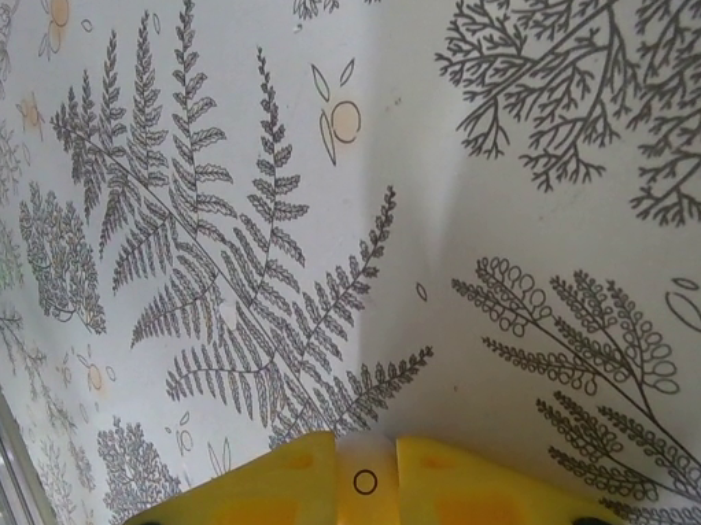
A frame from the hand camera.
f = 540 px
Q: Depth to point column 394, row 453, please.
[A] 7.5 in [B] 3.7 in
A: B
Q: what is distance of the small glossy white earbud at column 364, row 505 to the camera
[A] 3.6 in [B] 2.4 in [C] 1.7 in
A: A
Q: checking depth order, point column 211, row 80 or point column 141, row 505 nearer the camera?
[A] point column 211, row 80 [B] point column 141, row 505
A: A
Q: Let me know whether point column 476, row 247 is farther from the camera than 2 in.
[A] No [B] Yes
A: B
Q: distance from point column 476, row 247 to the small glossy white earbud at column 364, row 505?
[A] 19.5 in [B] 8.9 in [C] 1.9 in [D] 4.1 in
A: C
